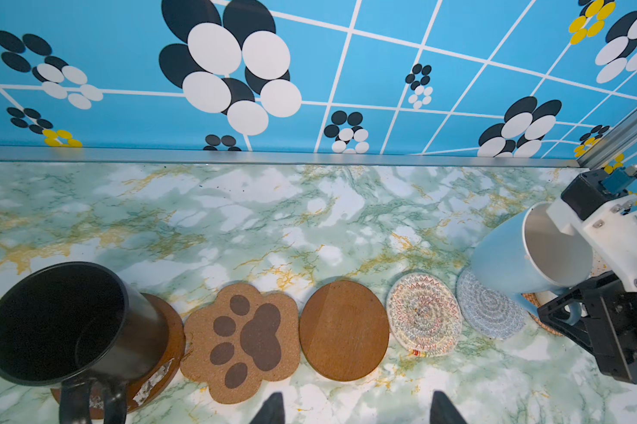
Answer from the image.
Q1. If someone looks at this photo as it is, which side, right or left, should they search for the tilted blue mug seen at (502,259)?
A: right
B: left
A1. A: right

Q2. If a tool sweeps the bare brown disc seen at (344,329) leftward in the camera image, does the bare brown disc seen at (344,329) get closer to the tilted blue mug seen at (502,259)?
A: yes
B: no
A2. B: no

